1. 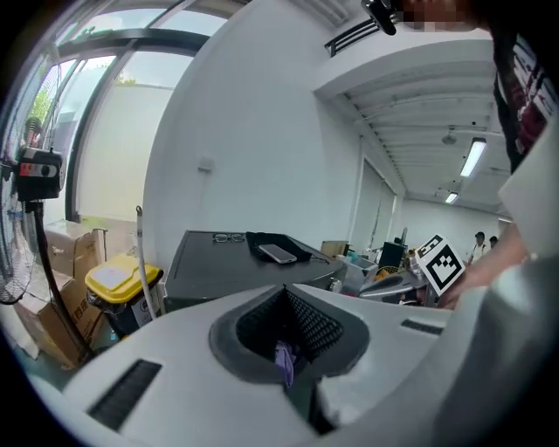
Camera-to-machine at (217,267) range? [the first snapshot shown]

33.2 cm.

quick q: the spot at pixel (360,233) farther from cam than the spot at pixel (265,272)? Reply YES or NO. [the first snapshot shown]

YES.

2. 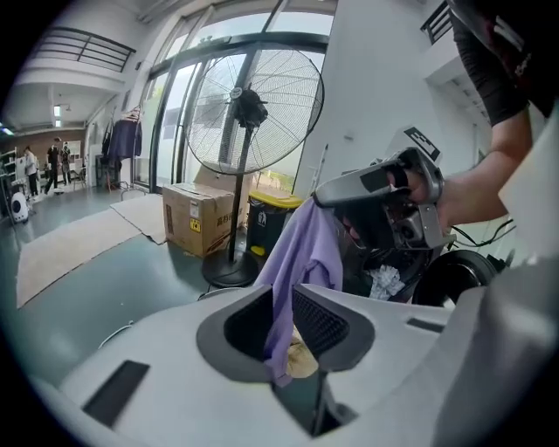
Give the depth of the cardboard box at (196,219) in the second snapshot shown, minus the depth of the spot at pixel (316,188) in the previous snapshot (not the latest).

-56.5 cm.

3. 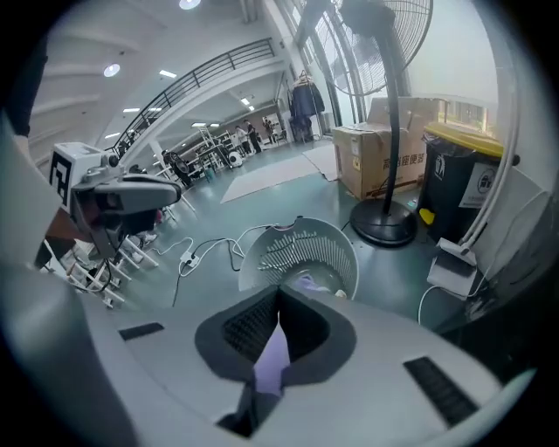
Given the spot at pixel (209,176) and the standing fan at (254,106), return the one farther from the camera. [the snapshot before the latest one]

The spot at pixel (209,176).

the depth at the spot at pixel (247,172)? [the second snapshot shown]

58.4 cm.

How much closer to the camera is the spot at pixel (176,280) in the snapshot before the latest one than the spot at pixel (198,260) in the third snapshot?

24.8 cm.

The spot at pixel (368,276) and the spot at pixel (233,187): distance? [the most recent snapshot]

195.9 cm.

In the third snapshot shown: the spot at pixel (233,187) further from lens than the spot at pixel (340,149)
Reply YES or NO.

YES.

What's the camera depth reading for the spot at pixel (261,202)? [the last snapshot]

127.8 cm.

